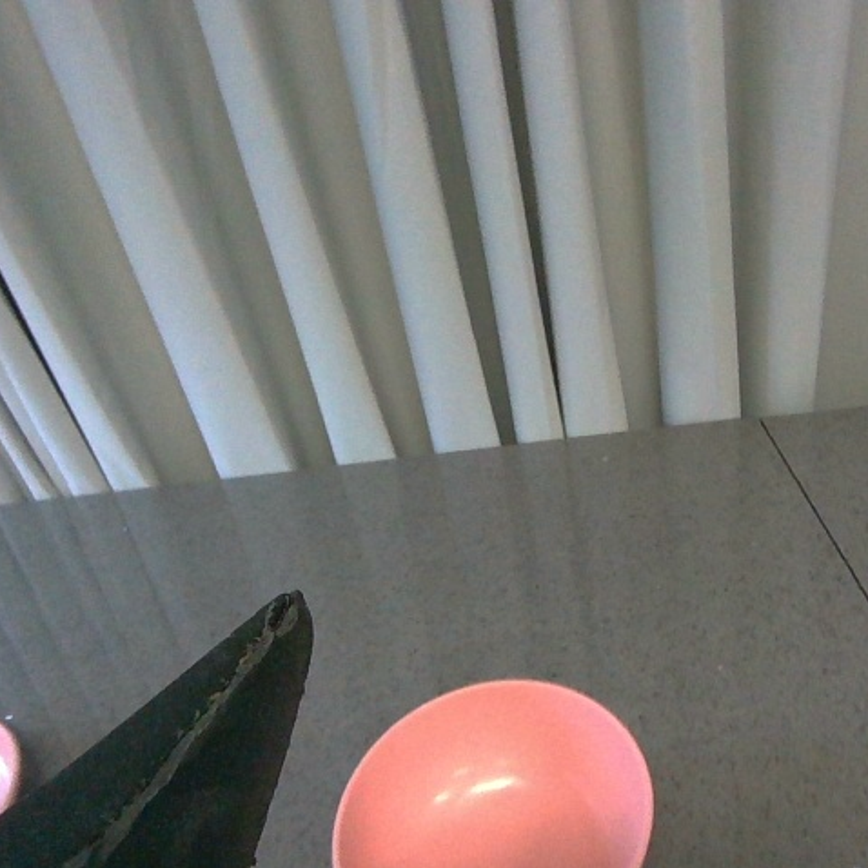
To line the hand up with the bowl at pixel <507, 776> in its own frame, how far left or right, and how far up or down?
left by 0.016 m, down by 0.259 m
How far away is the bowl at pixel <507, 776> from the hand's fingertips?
0.303 m
